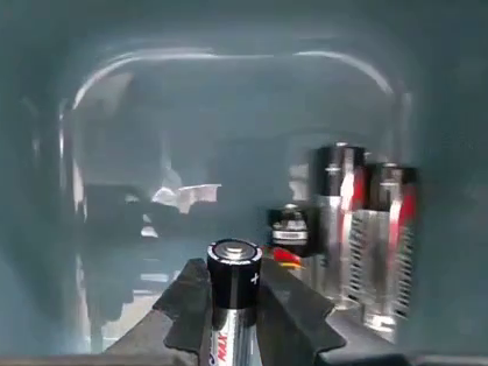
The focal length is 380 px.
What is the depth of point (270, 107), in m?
0.126
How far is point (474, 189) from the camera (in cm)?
11.9
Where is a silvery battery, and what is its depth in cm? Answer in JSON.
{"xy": [234, 330], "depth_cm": 9.8}
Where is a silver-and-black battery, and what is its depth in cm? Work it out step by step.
Pixel: (383, 222)
Edge pixels: (355, 250), (411, 254)
Size in pixels = sqrt((411 - 355)^2 + (254 - 250)^2) = 56 px
Physical size: about 1.9 cm
Depth = focal length * physical size / size in pixels = 380 * 1.9 / 56 = 12.9 cm
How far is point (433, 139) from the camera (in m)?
0.122
